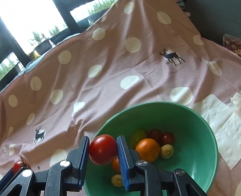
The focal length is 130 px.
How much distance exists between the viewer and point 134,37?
1.617 feet

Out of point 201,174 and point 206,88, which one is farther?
point 206,88

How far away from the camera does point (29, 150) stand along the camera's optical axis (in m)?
0.31

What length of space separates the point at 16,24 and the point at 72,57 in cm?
95.6

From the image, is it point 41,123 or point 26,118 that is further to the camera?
point 26,118

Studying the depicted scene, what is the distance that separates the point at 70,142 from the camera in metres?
0.32

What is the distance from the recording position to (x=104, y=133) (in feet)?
0.74

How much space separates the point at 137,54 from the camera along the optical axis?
0.49 meters

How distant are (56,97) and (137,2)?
55.4cm

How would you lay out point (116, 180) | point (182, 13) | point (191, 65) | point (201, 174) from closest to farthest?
1. point (201, 174)
2. point (116, 180)
3. point (191, 65)
4. point (182, 13)

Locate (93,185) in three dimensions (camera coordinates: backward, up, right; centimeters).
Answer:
(-15.8, -13.2, -3.7)

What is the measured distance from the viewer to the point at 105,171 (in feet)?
0.66

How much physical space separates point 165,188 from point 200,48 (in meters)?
0.53

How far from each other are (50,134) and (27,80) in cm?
34.2

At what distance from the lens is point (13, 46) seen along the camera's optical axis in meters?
0.79

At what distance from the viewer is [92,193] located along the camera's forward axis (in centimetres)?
13.9

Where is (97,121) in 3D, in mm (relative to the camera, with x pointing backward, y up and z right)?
(-312, -59, -56)
